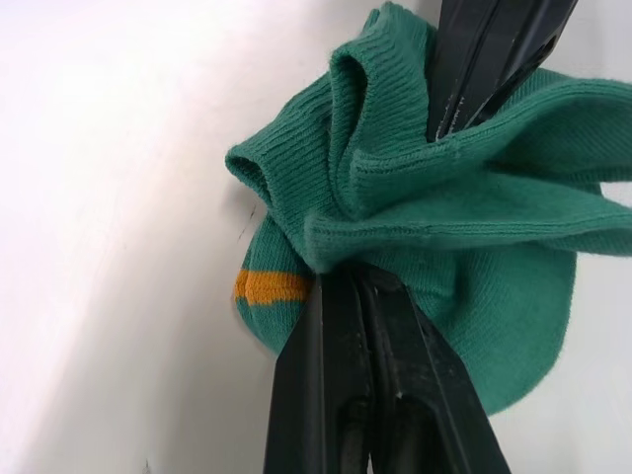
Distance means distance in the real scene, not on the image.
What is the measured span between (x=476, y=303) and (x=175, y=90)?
4.31 inches

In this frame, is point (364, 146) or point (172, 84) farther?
point (172, 84)

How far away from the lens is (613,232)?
7.8cm

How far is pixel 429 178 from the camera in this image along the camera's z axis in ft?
0.270

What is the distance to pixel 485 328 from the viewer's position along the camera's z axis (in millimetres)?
93

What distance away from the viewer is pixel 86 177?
4.50 inches

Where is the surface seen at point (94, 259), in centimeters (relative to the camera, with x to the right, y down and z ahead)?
(-6.2, 0.6, 10.8)

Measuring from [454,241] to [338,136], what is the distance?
0.032 m

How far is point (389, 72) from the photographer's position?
0.077 metres

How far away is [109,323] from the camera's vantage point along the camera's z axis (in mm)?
104

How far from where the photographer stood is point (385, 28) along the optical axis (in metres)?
0.079

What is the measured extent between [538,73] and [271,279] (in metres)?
0.080

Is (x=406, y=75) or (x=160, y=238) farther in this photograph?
(x=160, y=238)

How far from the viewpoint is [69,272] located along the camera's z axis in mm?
107

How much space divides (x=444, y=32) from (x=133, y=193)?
0.309 ft

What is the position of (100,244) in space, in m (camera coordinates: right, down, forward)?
(-0.061, 0.002, 0.110)

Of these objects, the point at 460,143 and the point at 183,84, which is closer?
the point at 460,143

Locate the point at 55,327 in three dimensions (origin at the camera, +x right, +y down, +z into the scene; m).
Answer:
(-0.070, 0.024, 0.103)

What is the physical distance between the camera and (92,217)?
11.1cm

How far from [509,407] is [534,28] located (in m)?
0.092

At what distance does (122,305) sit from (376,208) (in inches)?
2.89
